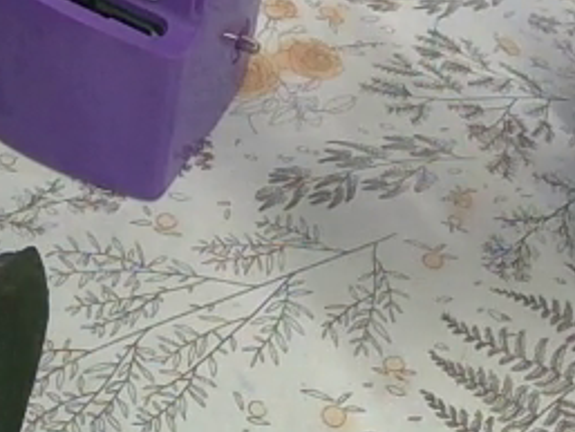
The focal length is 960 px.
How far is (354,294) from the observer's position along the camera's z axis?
14.44 inches

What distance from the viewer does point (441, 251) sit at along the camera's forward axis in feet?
1.288

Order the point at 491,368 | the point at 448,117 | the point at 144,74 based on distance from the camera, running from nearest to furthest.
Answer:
the point at 144,74 → the point at 491,368 → the point at 448,117

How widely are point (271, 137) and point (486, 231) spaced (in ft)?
0.328

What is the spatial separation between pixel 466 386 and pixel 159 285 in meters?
0.116

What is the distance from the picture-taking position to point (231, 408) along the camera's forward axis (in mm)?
322

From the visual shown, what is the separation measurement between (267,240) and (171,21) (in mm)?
92

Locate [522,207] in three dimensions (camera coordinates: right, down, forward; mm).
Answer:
(105, -4, 424)

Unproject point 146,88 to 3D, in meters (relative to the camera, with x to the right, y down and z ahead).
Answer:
(-0.049, -0.045, 0.340)

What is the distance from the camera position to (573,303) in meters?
0.393

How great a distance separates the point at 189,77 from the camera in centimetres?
34.6

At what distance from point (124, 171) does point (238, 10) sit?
0.252ft

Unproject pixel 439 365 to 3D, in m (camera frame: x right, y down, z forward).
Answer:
(0.056, 0.054, 0.355)

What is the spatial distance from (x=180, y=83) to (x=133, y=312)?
0.265 feet

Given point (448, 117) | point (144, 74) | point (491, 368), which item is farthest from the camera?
point (448, 117)

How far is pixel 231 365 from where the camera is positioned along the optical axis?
1.089 ft

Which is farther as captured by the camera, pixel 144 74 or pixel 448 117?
pixel 448 117

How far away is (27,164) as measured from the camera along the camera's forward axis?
36.7 cm

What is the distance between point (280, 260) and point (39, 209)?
0.298 ft

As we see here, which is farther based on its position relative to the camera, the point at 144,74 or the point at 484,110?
the point at 484,110

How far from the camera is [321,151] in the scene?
41.5 cm

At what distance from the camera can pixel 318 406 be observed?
33.0 centimetres
